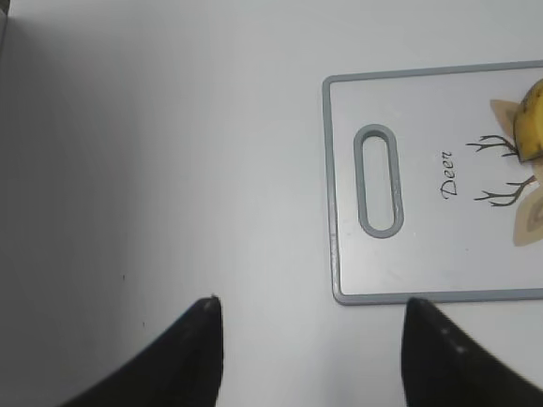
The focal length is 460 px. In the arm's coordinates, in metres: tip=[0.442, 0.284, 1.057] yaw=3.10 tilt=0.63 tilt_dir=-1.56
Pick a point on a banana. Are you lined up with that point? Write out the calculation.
Banana: at (536, 140)
Where the gripper would land if it went straight down: (318, 336)
Error right in the picture ≈ 0.187 m
Error up in the picture ≈ 0.165 m
Picture right, in the arm's axes = (cos(yaw), sin(yaw)) = (cos(3.10), sin(3.10)) = (-0.999, 0.042)
Picture up, in the arm's axes = (-sin(yaw), cos(yaw)) = (-0.042, -0.999)
Move = error right × picture right + error up × picture up = 0.187 × (-0.999, 0.042) + 0.165 × (-0.042, -0.999) = (-0.194, -0.157) m
Goal = tip + move = (0.442, 0.284) + (-0.194, -0.157) = (0.248, 0.127) m
Distance to move = √((-0.194)² + (-0.157)²) = 0.250 m
Lined up (within 0.02 m)? 0.250 ≥ 0.02, so no
